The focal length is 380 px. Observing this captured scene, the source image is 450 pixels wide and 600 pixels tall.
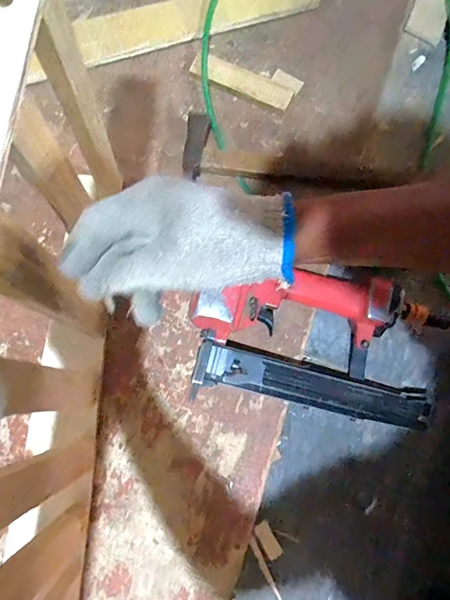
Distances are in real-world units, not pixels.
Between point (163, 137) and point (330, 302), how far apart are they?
0.330 metres

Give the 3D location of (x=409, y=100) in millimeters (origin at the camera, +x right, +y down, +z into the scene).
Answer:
(296, -320, 611)

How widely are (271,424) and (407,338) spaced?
8.44 inches

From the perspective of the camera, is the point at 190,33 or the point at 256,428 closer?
the point at 256,428

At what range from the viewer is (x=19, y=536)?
0.457 m

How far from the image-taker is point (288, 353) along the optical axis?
489mm

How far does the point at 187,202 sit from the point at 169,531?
39.6 centimetres

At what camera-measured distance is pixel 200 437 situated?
46.8 centimetres

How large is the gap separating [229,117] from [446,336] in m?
0.429

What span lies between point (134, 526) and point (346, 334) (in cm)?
34.9

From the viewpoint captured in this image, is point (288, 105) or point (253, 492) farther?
point (288, 105)

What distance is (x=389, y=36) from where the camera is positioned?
0.606 meters

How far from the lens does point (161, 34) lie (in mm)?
599

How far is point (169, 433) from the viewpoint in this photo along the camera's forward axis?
1.534 feet

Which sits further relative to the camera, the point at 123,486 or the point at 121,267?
the point at 123,486

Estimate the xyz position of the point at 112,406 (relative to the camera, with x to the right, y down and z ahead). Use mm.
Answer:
(-139, 131, 470)

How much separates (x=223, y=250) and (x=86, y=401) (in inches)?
13.24

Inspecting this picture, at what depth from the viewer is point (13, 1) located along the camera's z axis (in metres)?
0.241

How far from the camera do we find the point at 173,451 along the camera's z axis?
463 mm

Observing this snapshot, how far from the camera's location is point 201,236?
0.218 meters

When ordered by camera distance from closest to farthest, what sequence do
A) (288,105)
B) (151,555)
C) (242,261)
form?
1. (242,261)
2. (151,555)
3. (288,105)

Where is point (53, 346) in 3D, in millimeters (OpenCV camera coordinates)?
(-216, 59, 480)

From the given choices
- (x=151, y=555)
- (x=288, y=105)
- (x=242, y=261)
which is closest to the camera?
(x=242, y=261)
